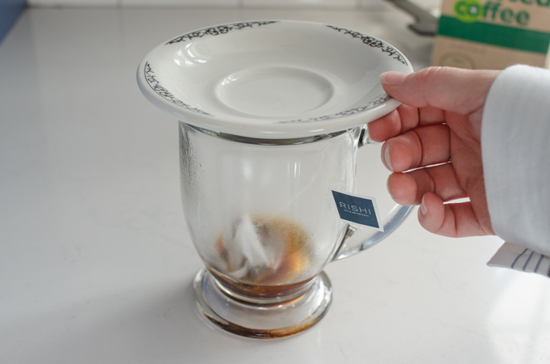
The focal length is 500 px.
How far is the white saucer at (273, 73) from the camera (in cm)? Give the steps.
Opposite edges: (137, 71), (412, 71)
Physical span ≈ 22.3 cm
Span in the image = 412 − 137 = 275 px
Depth = focal length × physical span ÷ span in the image = 500 × 22.3 ÷ 275 = 40.5 cm
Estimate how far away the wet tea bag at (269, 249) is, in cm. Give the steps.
Opposite edges: (215, 248), (312, 248)
Physical span ≈ 7.6 cm
Span in the image = 312 − 215 = 97 px
Depth = focal length × physical span ÷ span in the image = 500 × 7.6 ÷ 97 = 39.2 cm
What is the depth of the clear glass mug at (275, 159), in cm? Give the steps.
Opposite edges: (275, 19), (275, 337)
Physical span ≈ 24.9 cm
Span in the image = 337 − 19 = 318 px
Depth = focal length × physical span ÷ span in the image = 500 × 24.9 ÷ 318 = 39.2 cm
